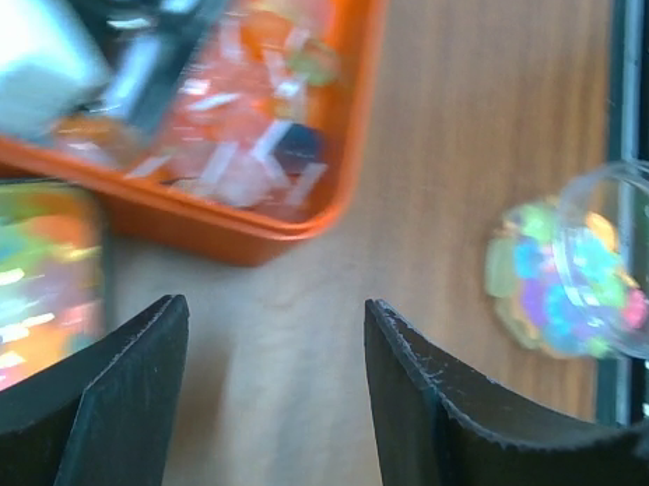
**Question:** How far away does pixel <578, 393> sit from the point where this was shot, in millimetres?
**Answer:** 275

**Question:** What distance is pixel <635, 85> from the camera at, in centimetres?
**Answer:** 35.3

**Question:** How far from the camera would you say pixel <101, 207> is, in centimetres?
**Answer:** 17.3

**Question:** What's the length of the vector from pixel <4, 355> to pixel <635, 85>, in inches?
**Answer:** 15.0

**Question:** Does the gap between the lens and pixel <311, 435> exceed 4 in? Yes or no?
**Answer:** Yes.

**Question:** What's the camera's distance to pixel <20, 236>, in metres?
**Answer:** 0.179

